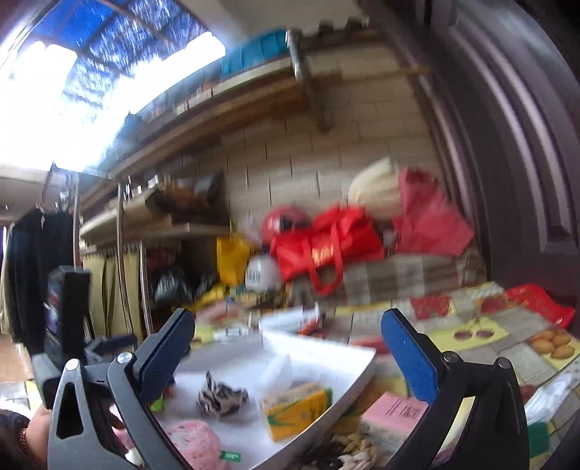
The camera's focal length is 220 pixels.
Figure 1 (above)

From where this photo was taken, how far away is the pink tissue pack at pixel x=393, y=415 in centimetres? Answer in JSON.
{"estimate_cm": 15}

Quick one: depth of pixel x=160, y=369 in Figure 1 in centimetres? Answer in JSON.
{"estimate_cm": 6}

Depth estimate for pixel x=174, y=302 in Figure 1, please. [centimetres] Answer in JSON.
{"estimate_cm": 99}

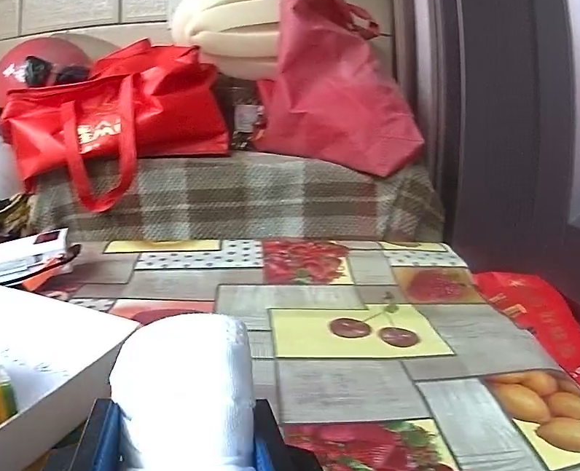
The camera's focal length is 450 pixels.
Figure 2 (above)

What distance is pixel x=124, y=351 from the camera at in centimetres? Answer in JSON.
{"estimate_cm": 12}

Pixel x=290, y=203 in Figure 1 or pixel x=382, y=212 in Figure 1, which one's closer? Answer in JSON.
{"estimate": "pixel x=382, y=212 in Figure 1"}

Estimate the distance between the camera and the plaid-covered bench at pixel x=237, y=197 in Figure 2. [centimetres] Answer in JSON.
{"estimate_cm": 75}

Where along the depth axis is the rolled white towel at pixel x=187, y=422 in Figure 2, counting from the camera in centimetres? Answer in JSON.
{"estimate_cm": 9}

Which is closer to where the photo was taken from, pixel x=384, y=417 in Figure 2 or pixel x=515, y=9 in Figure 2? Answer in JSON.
{"estimate": "pixel x=384, y=417 in Figure 2"}

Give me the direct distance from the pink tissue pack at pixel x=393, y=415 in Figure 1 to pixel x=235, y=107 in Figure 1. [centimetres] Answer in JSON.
{"estimate_cm": 110}

